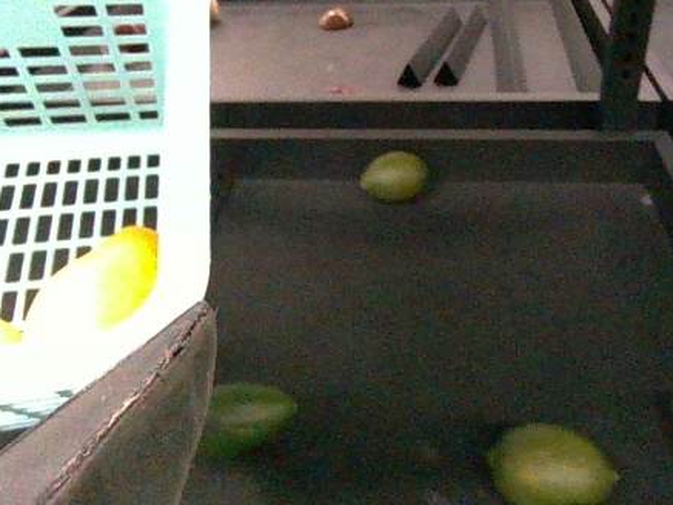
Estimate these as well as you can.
Query: Looking at the image, how far left or right of the fingertips is the basket @ 63,123? In mm, please.
Result: 262 mm to the left
Query: how much further forward from the fingertips to the basket @ 63,123
In mm, please.
Result: Around 326 mm
